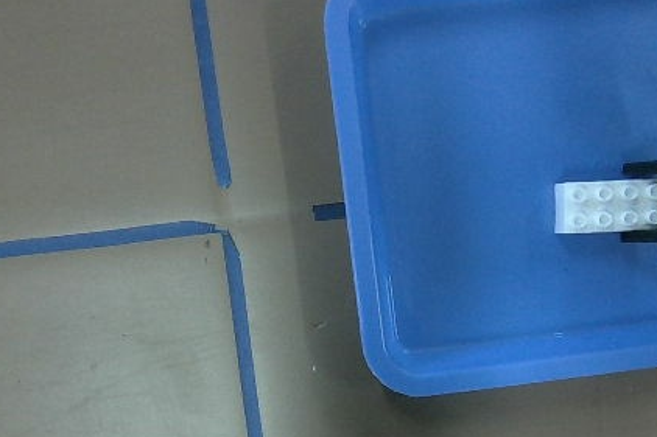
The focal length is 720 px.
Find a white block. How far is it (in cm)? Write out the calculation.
Location: (597, 204)
Edges: (609, 180), (611, 232)
Span in pixels = √((611 - 609)² + (232 - 180)²) = 52 px
Real span ≈ 3.2 cm
Distance = focal length × real span / span in pixels = 720 × 3.2 / 52 = 44.3 cm
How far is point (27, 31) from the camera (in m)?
0.451
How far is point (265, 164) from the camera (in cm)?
46.6
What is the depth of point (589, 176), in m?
0.472
